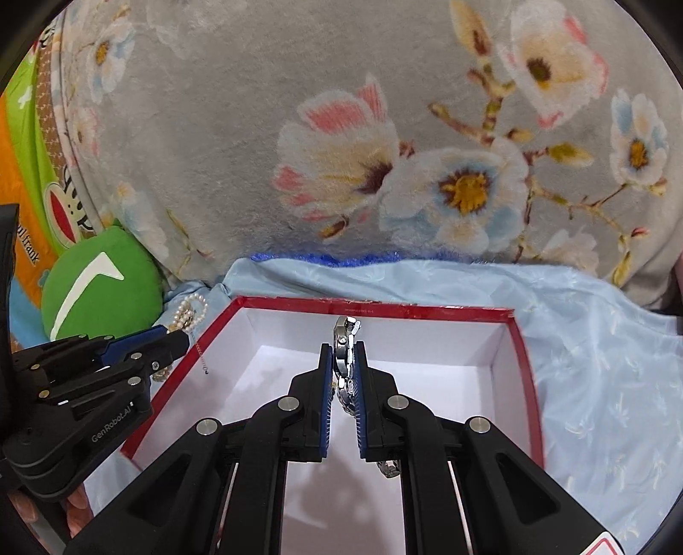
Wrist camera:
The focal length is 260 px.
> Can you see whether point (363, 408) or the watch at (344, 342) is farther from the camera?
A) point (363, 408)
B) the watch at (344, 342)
B) the watch at (344, 342)
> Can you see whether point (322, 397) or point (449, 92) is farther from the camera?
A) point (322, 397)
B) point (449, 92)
B) point (449, 92)
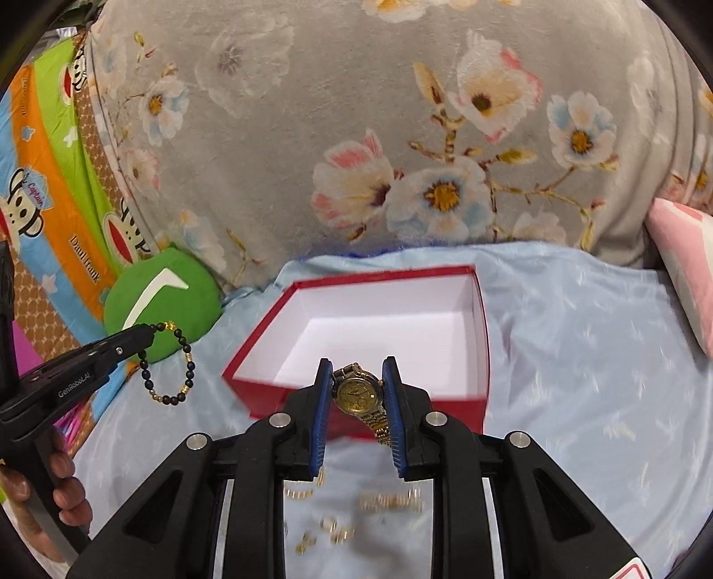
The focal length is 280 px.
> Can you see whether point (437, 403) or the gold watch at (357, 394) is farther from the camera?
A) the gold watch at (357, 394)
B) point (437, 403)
B) point (437, 403)
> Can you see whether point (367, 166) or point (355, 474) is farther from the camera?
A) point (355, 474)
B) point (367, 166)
B) point (367, 166)
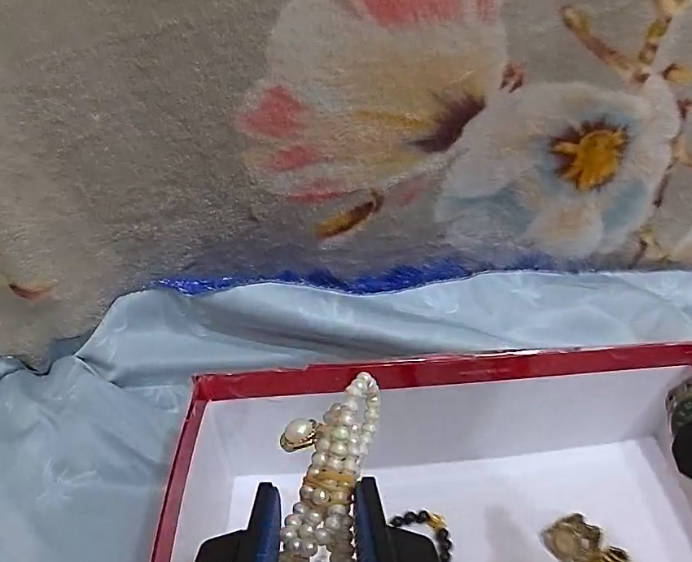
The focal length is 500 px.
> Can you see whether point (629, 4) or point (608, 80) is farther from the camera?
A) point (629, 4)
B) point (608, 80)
B) point (608, 80)
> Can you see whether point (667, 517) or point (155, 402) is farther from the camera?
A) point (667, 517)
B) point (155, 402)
B) point (155, 402)
